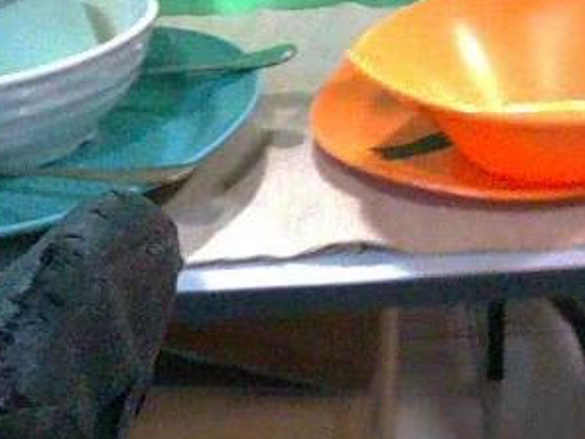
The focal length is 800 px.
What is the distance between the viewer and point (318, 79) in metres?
0.49

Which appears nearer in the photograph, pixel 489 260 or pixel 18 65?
pixel 489 260

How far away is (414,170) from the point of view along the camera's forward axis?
37.0 cm

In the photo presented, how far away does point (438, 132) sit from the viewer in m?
0.41

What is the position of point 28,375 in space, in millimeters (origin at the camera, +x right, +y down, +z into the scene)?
(-22, 13, 70)

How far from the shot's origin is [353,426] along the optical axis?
1.770 ft

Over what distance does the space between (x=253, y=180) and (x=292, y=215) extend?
0.04 metres

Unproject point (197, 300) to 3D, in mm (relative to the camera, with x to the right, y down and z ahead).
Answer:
(-38, 33, 335)

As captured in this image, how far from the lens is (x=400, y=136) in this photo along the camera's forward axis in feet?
1.34

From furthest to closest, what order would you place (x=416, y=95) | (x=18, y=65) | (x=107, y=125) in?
(x=107, y=125)
(x=18, y=65)
(x=416, y=95)

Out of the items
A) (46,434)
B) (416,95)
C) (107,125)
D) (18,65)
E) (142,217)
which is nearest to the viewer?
(46,434)

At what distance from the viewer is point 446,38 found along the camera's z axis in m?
0.42

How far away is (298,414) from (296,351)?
47 mm

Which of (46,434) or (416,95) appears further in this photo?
(416,95)

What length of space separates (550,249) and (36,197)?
0.762ft

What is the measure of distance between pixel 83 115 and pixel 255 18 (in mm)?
243

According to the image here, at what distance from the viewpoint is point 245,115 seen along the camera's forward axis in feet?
1.25

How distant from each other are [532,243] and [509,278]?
0.02 m

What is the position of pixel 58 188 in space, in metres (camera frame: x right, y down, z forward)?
(-0.107, -0.015, 0.382)

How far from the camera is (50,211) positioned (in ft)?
1.22

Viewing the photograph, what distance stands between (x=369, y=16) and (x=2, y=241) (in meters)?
0.32

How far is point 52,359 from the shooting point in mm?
74
